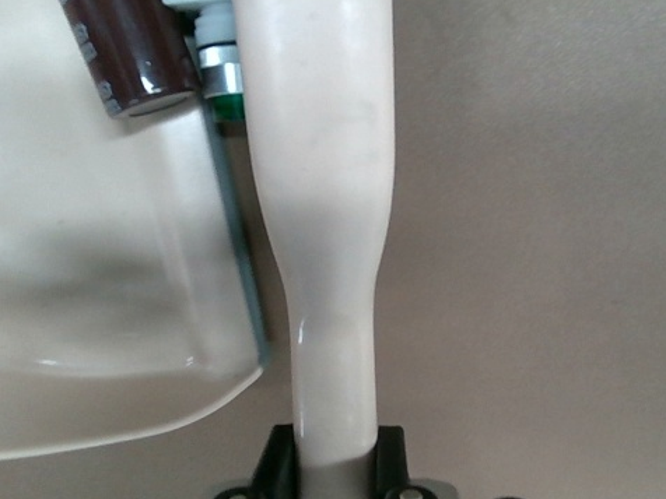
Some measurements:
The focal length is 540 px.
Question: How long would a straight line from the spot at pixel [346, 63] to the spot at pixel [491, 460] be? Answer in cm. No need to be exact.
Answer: The estimated distance from the spot at pixel [491, 460] to the spot at pixel [346, 63] is 16 cm.

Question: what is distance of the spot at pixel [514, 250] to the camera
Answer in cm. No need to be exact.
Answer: Looking through the camera, the spot at pixel [514, 250] is about 19 cm away.

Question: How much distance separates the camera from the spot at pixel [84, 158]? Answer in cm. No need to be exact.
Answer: The camera sees the spot at pixel [84, 158] at a depth of 20 cm.

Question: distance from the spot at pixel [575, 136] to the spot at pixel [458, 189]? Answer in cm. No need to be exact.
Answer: The 3D distance between the spot at pixel [575, 136] and the spot at pixel [458, 189] comes to 4 cm.

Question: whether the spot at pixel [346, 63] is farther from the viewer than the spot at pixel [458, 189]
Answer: No

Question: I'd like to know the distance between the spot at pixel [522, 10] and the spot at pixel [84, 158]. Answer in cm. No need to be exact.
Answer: Straight-line distance, the spot at pixel [522, 10] to the spot at pixel [84, 158]: 16 cm.

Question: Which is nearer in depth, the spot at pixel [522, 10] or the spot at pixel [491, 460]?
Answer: When the spot at pixel [522, 10] and the spot at pixel [491, 460] are compared by distance to the camera, the closer is the spot at pixel [522, 10].

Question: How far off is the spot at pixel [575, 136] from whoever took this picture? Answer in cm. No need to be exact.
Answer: The spot at pixel [575, 136] sits 18 cm from the camera.

